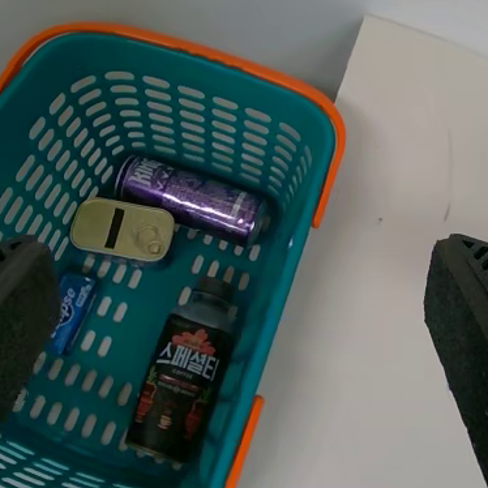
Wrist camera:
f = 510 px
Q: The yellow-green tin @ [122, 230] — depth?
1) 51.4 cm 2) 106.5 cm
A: 1
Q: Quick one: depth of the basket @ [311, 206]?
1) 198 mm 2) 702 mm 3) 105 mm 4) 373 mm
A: 4
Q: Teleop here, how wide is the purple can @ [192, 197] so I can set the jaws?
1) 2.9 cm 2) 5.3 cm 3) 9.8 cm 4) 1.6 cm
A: 2
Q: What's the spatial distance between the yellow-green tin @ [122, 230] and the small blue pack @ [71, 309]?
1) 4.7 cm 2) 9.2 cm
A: 2
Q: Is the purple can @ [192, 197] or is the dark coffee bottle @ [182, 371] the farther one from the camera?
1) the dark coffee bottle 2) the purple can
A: 2
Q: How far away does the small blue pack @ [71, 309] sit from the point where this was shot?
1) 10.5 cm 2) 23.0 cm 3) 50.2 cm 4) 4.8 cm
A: 3
